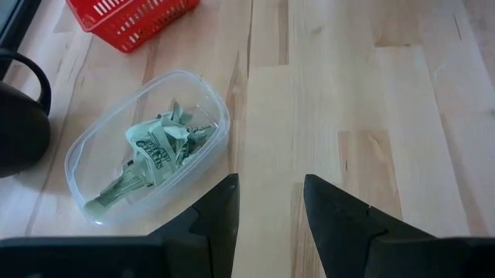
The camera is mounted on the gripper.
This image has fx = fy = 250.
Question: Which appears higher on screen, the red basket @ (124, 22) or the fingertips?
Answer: the red basket @ (124, 22)

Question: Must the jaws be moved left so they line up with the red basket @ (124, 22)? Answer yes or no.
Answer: yes

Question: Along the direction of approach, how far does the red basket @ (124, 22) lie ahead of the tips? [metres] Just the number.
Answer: 0.219

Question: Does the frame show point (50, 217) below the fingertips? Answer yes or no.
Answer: yes

